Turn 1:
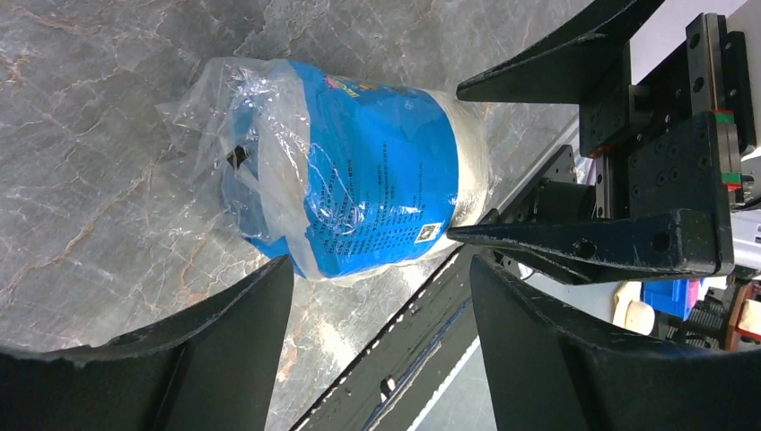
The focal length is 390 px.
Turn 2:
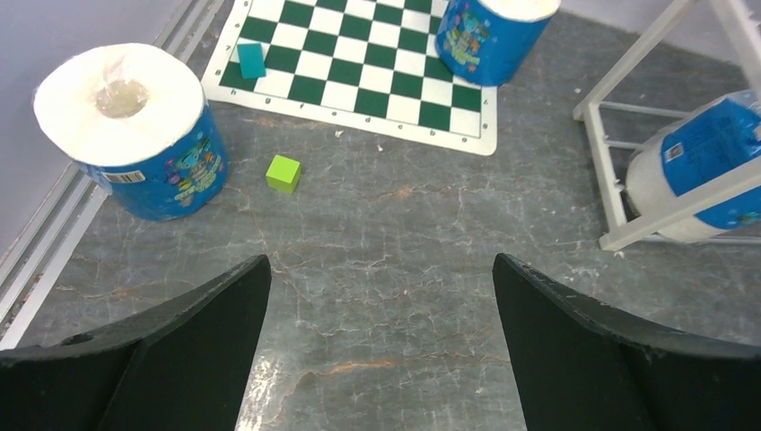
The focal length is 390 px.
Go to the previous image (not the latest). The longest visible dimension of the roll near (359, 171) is 7.1 in.
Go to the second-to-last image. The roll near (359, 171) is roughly 3.9 in across.
